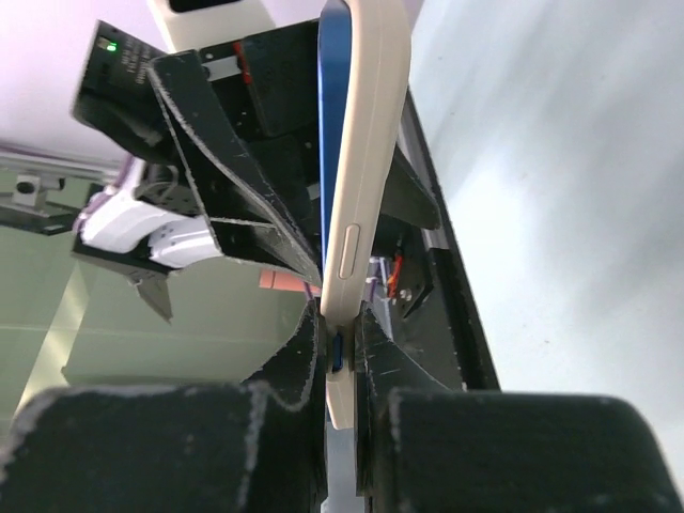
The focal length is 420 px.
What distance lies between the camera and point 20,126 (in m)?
0.702

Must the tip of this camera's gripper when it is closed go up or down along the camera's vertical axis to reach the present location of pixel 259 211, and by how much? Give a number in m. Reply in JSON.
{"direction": "up", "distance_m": 0.039}

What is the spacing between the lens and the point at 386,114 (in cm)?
9.3

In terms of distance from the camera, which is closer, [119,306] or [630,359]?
[630,359]

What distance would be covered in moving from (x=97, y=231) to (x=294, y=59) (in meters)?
0.358

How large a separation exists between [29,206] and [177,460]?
92.5 cm

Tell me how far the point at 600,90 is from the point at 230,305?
41.95 inches

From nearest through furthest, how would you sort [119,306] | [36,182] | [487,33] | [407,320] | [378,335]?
[378,335], [487,33], [407,320], [36,182], [119,306]

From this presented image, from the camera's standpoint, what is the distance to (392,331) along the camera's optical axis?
0.495m

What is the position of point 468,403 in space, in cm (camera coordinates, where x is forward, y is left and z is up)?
(3.4, -1.0, -1.2)

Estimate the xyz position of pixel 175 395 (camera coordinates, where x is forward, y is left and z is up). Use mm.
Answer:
(34, 14, -11)

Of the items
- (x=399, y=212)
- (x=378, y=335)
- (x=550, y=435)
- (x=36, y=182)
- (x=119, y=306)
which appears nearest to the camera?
(x=550, y=435)

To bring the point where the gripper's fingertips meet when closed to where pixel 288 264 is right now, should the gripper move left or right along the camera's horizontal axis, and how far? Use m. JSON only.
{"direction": "left", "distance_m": 0.026}

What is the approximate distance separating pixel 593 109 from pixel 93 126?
1.029 ft

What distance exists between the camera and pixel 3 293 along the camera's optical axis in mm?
1168

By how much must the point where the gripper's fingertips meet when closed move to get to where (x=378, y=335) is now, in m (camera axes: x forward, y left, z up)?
(-0.043, -0.009, -0.002)

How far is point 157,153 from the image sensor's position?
0.303 meters

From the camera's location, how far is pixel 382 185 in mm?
104

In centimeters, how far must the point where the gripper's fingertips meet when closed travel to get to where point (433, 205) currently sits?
7.6

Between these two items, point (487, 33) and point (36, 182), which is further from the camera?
point (36, 182)

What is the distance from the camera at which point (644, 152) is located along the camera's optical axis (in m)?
0.209

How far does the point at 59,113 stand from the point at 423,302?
67.6cm

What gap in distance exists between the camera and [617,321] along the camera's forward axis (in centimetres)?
21.3

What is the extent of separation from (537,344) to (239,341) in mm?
1093

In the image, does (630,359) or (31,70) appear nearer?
(630,359)

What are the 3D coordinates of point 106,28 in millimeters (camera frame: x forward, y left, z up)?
(240, 140, 134)

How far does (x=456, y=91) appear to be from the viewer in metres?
0.418
